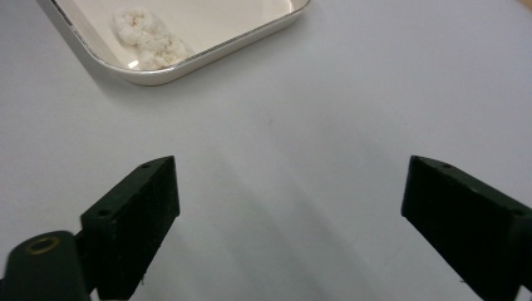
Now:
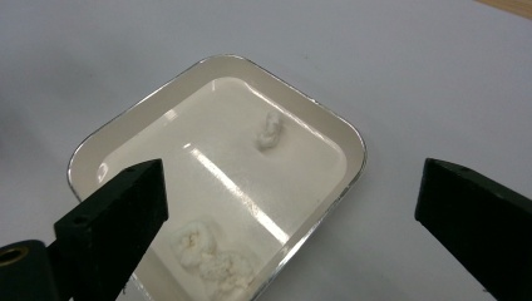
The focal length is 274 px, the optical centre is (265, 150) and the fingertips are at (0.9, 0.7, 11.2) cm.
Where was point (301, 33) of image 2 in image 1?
out of view
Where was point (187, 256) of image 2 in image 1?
[127, 29]
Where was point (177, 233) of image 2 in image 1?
[121, 9]
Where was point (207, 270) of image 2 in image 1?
[146, 39]
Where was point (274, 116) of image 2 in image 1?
out of view
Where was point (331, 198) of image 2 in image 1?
[275, 21]
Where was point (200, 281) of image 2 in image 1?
[134, 55]
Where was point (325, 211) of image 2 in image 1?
[266, 21]
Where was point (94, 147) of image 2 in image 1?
out of view
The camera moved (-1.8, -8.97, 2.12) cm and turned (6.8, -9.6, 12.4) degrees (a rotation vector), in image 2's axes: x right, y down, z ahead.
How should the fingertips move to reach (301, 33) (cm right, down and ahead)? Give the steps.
Match in image 1: out of view, so can't triangulate
Depth by eye ≈ 26.1 cm
Right of the camera = (x − centre x) × depth ÷ focal length = (301 − 265) × 26.1 ÷ 274 = 3.4 cm
Down from the camera = (y − centre y) × depth ÷ focal length = (33 − 150) × 26.1 ÷ 274 = -11.1 cm
From the fingertips = (right, down, depth) − fingertips = (3.4, -11.1, 26.1) − (0.9, 0.7, 11.2) = (2.5, -11.8, 14.9) cm
Between the fingers? no
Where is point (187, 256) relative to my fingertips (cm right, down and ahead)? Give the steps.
Match in image 1: (127, 29)
Lens distortion: small
With the camera's turn undone = (127, 29) rotated by (-6.8, 9.6, -12.4) degrees = (167, 97)
Disparity in y = 97 − 256 = -159 px
Pixels from centre = 97 − 150 = -53 px
Depth = (focal length × move down − pixels from centre × move ahead) ÷ disparity = (274 × (-8.97) − (-53) × 2.12) ÷ (-159) = (-2457.78 − (-112.36)) ÷ (-159) = -2345.42 ÷ (-159) = 14.8 cm
Right of the camera = (x − centre x) × depth ÷ focal length = (187 − 265) × 14.8 ÷ 274 = -4.2 cm
Down from the camera = (y − centre y) × depth ÷ focal length = (256 − 150) × 14.8 ÷ 274 = 5.7 cm
From the fingertips = (right, down, depth) − fingertips = (-4.2, 5.7, 14.8) − (0.9, 0.7, 11.2) = (-5.1, 5.0, 3.6) cm
Between the fingers? no
